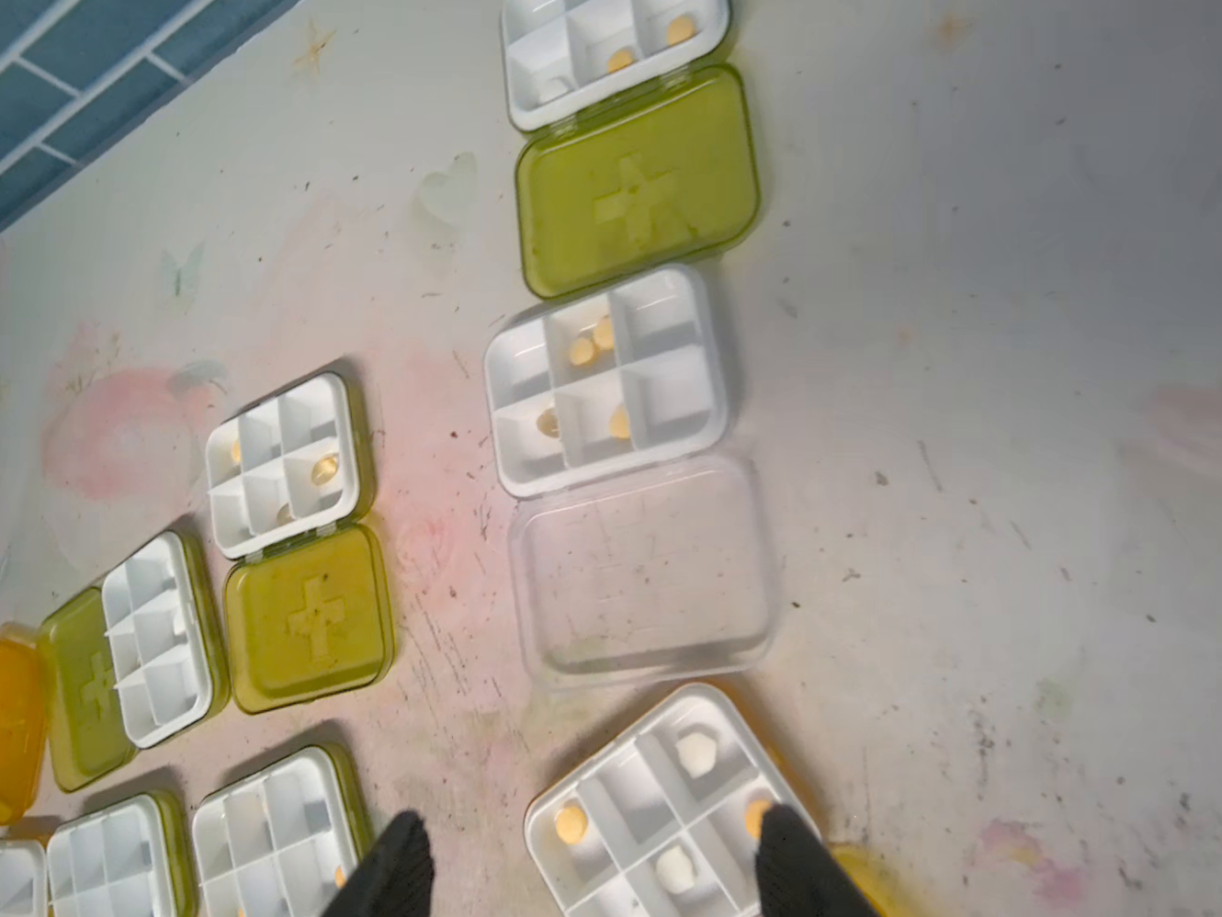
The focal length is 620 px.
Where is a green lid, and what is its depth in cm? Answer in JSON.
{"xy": [634, 186], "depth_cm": 25.6}
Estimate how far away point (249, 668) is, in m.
0.322
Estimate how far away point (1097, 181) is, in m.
0.197
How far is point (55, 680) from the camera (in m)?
0.392
